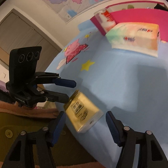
How much distance separates the camera from point (51,85)?
33.2 cm
How much more remote from the camera is point (122,42) than point (136,135)?
10.5 cm
How far is point (93,89) from where the picture was taken?
17.7 cm
What's the distance from my viewpoint to point (45,55)?
129.8 cm
